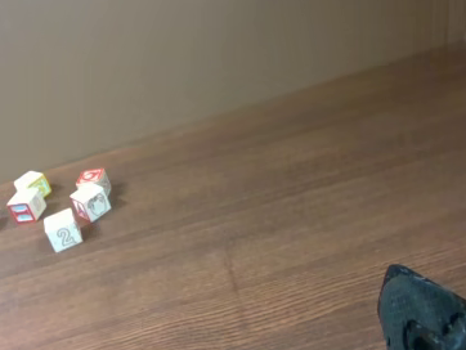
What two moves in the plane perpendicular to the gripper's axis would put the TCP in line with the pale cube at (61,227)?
Shift 12.4 cm left and 19.8 cm down.
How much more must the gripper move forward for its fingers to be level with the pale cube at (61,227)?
About 27.9 cm.
